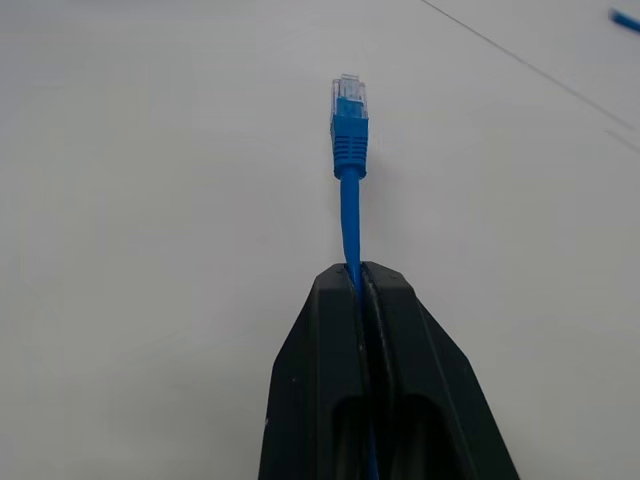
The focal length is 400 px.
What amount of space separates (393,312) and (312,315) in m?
0.015

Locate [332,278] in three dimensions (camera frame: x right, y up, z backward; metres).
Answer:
(0.004, -0.008, -0.084)

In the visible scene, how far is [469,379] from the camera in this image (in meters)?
0.062

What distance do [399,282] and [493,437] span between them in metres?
0.031

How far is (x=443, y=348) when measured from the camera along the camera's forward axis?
66 millimetres

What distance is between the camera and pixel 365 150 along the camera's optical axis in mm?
124

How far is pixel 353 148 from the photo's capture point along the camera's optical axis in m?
0.124

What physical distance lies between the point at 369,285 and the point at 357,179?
5.0 cm

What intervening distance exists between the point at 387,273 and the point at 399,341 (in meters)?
0.023

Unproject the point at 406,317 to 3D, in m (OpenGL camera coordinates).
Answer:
(0.016, -0.014, -0.069)

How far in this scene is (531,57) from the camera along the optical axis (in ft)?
0.800

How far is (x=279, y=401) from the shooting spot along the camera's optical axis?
60 millimetres

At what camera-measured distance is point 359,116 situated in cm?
12.9

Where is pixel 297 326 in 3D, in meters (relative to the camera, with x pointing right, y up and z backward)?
(-0.003, -0.016, -0.075)

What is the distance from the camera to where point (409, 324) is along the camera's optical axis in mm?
68

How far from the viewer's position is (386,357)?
0.209ft
